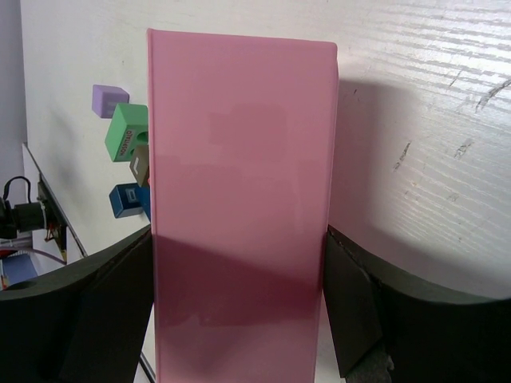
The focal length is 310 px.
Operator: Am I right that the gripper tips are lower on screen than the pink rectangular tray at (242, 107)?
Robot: Yes.
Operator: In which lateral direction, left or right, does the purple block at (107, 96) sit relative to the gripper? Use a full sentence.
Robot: To reach the purple block at (107, 96), the hand has to go left.
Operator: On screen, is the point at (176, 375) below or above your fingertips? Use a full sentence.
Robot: In the shot, the point at (176, 375) is below the fingertips.
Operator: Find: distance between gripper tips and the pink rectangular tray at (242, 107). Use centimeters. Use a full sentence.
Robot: Distance from the claw tips to the pink rectangular tray at (242, 107) is estimated at 6.1 centimeters.
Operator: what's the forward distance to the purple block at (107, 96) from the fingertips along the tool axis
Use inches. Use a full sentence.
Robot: The purple block at (107, 96) lies ahead of the gripper tips, along the gripper axis, by 8.4 inches.
